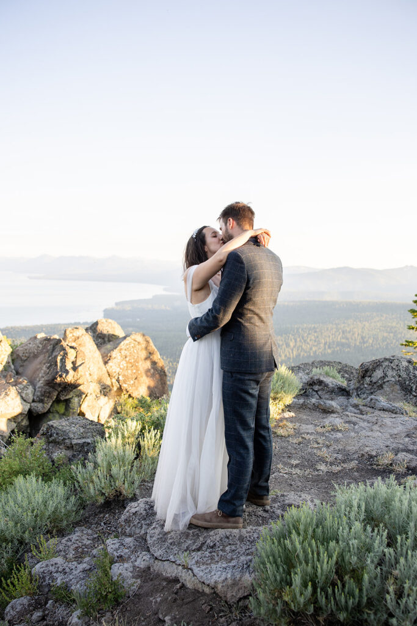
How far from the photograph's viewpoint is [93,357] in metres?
8.16

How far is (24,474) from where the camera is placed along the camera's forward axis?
15.1 feet

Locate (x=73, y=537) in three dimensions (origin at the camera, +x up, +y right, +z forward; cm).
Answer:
(-209, -126, 360)

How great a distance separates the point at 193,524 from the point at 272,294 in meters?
1.95

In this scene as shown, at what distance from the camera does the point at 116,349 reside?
9.30m

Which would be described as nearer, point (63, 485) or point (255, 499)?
point (255, 499)

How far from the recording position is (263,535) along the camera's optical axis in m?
2.46

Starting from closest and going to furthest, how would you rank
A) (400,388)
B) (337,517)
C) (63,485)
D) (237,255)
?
(337,517), (237,255), (63,485), (400,388)

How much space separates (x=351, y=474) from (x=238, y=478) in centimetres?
222

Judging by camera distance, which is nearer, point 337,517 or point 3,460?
point 337,517

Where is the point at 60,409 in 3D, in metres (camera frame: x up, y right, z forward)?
(-1.89, -2.89, 7.57)

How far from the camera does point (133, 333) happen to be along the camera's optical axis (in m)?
9.96

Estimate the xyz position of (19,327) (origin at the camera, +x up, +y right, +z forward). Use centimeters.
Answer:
(-204, -2685, 5484)

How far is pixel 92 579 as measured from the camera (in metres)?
2.85

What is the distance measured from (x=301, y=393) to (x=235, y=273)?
6.59 meters

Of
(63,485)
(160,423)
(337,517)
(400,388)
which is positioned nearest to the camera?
(337,517)

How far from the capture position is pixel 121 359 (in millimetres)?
9125

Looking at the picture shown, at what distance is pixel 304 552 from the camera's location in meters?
2.08

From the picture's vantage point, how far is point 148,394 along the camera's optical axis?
30.5 ft

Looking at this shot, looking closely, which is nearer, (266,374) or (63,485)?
(266,374)

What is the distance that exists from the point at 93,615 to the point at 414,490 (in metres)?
2.22

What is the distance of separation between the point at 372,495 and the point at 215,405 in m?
1.24

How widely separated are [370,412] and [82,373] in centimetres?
569
